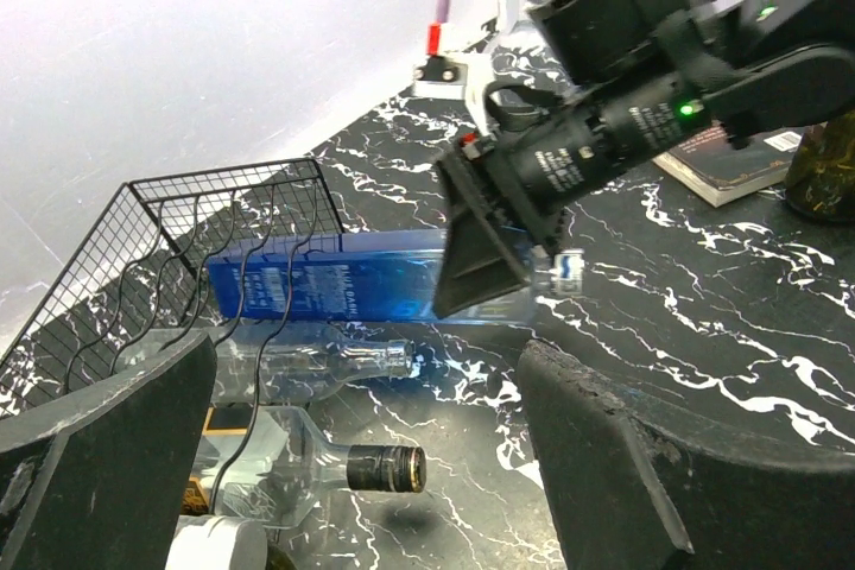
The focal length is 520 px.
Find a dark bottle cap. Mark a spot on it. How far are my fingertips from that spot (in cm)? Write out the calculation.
Where the fingertips would meet: at (362, 351), depth: about 14.9 cm
Dark bottle cap: at (385, 468), depth: about 32.6 cm
Forward = object depth - fingertip depth = 32.6 - 14.9 = 17.7 cm
Right of the fingertips: about 1.2 cm
Down from the fingertips: about 9.5 cm
Distance = sqrt(forward^2 + right^2 + down^2) = sqrt(17.7^2 + 1.2^2 + 9.5^2) = 20.1 cm
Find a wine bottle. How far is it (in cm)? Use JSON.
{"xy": [290, 466], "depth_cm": 34.5}
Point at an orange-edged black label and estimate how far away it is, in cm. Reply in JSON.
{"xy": [227, 420], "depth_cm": 36.5}
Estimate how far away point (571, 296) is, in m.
0.46
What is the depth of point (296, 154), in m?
0.74
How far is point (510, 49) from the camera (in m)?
0.80
